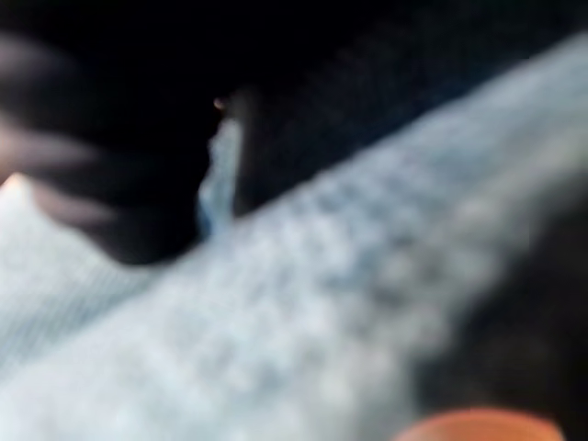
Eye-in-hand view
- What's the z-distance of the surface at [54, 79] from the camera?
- 10.2 cm
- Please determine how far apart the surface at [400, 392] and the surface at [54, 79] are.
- 16.2 cm
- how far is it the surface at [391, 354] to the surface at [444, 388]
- 1.9 cm
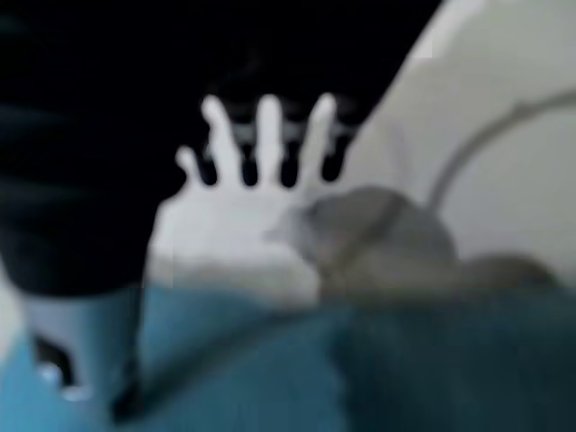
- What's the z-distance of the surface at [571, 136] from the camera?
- 16.2 cm
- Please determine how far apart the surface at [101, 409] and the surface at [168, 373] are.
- 2.9 cm
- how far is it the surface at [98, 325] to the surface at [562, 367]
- 11.6 cm
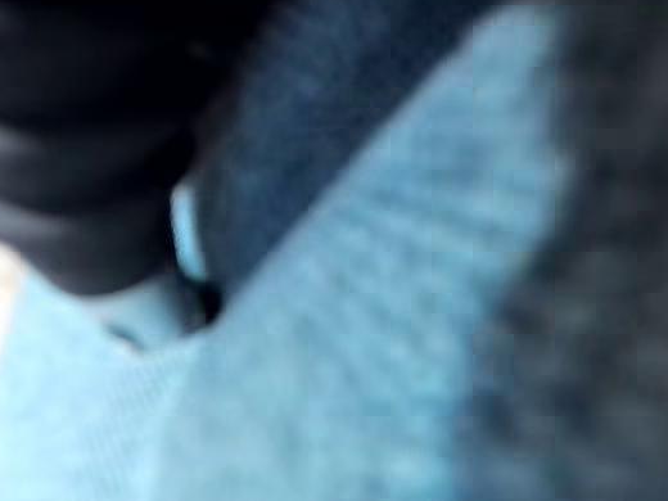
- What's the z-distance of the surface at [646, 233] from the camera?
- 7.2 cm
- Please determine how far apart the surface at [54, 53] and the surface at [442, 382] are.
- 9.3 cm
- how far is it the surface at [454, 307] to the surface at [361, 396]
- 2.6 cm
